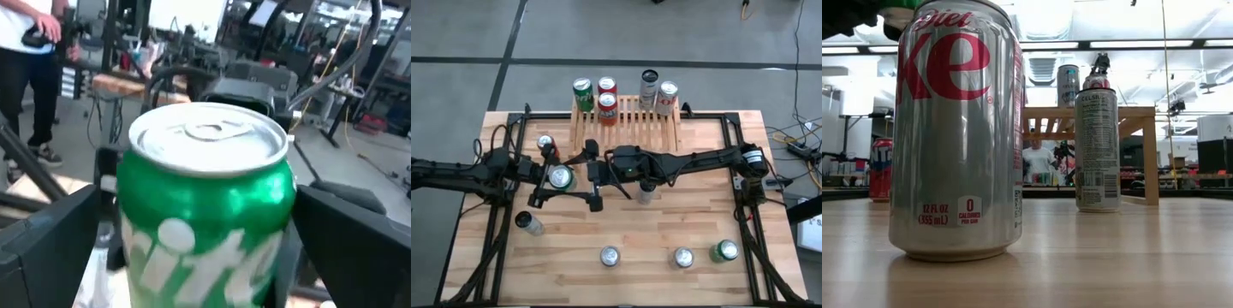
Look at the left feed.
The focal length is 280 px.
In a straight line, how far is the green Sprite can located at <204, 214> from the fingertips?
=> 3.0cm
